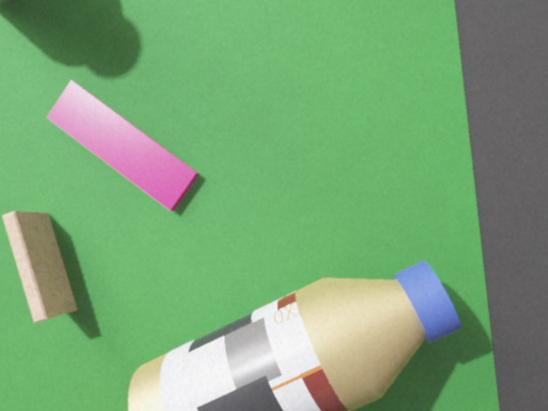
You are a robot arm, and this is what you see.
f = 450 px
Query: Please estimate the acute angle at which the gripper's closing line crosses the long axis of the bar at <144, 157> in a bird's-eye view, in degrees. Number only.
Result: 36
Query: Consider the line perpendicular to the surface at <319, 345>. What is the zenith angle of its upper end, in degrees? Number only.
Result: 17
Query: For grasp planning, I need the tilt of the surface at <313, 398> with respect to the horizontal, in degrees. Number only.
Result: 21
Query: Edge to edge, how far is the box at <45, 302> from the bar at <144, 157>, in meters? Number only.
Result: 0.040
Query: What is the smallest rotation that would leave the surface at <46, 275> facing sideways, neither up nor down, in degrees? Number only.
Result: 0
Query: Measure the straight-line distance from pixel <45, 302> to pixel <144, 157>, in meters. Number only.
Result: 0.082
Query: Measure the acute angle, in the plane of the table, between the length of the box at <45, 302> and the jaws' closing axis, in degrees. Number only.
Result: 72
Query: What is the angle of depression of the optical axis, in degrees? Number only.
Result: 81
